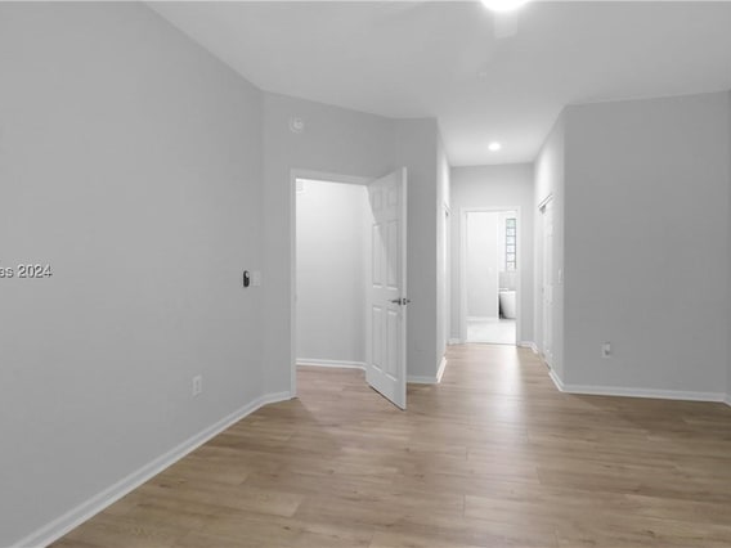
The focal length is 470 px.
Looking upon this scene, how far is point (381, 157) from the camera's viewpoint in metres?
4.87

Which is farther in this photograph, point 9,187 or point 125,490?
point 125,490

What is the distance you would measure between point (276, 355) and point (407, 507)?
7.00 feet

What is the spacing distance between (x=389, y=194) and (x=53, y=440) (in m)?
3.14

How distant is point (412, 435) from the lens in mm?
3404

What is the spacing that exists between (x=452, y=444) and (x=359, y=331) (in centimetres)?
245

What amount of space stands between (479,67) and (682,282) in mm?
2703

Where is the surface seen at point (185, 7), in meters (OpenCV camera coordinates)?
(-1.04, -1.54, 2.71)

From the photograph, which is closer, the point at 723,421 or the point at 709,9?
the point at 709,9

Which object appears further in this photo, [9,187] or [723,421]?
[723,421]

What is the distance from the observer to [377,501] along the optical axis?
2.45 meters

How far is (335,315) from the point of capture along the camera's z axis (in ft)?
18.3

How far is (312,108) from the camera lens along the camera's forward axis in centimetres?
434

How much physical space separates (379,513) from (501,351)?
4.75 meters

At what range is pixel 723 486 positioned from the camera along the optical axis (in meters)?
2.61

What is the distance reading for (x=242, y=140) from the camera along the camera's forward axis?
12.5ft

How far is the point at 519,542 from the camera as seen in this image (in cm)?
208

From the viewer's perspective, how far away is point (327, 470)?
282 cm

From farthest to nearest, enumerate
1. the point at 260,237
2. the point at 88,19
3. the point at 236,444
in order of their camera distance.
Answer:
the point at 260,237 → the point at 236,444 → the point at 88,19

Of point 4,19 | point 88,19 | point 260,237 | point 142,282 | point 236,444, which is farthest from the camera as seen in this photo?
point 260,237

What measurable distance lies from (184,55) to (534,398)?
3987mm

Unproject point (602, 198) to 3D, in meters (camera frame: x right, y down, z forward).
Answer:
(2.25, -0.71, 4.46)

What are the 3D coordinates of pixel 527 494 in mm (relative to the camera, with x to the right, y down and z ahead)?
(866, 1183, 2519)
